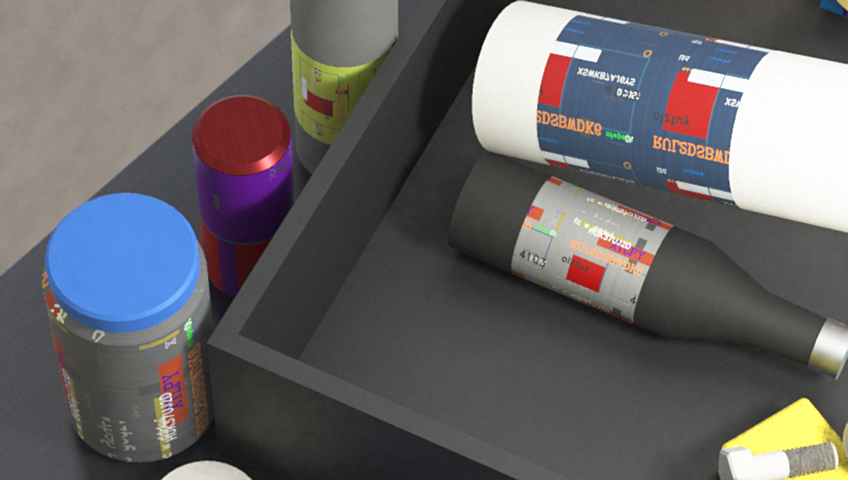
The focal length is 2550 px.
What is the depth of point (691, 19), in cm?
158.0
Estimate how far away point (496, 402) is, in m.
1.428
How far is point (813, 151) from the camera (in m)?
1.333
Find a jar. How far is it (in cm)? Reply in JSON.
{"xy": [131, 326], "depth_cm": 128.9}
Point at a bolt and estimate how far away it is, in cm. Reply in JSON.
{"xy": [776, 462], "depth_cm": 135.3}
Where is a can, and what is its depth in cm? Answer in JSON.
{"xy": [241, 184], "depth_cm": 136.3}
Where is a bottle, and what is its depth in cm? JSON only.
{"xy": [630, 265], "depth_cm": 141.4}
